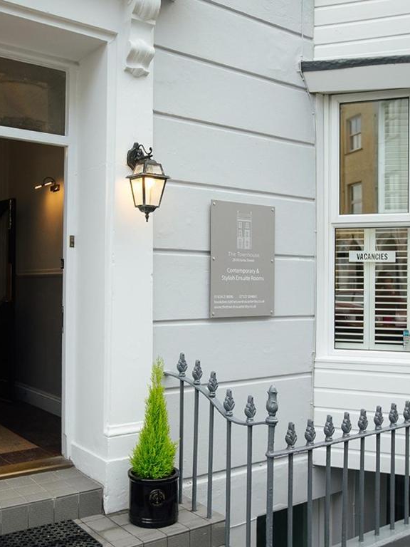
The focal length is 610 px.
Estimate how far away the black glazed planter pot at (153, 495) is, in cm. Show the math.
Endpoints: (177, 469), (132, 524)
Real size: about 41.1 cm
Size in pixels = sqrt((177 - 132)^2 + (524 - 469)^2) = 71 px
Depth = focal length * real size / size in pixels = 610 * 41.1 / 71 = 353.1 cm
